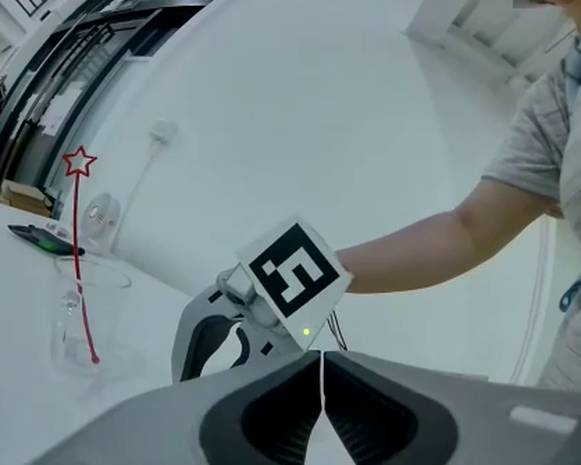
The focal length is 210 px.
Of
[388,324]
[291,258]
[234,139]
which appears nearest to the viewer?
[291,258]

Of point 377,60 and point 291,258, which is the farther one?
point 377,60

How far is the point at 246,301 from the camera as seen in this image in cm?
15.8

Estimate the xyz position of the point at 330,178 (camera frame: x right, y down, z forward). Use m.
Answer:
(0.138, -0.196, 0.733)

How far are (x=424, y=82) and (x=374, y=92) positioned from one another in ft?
1.077

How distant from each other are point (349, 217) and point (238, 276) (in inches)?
23.89

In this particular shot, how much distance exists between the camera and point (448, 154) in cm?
75.2

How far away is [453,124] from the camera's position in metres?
0.778

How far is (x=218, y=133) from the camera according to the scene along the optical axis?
0.766m

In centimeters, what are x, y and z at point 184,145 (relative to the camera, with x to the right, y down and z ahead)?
(-41.3, -33.9, 76.4)

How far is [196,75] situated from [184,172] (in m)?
0.488

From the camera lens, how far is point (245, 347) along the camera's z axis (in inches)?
6.65

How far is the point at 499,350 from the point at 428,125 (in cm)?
112.0

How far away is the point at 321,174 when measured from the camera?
2.413 feet

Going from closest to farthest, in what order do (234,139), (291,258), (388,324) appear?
(291,258) → (388,324) → (234,139)

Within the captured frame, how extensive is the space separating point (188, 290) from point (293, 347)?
0.631 m

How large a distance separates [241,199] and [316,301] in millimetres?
638

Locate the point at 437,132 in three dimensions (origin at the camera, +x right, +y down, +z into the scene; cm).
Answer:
(64.1, -47.1, 76.8)

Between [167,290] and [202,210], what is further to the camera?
[202,210]

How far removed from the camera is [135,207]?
729mm

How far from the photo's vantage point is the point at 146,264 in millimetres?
693

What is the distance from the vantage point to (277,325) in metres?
0.161
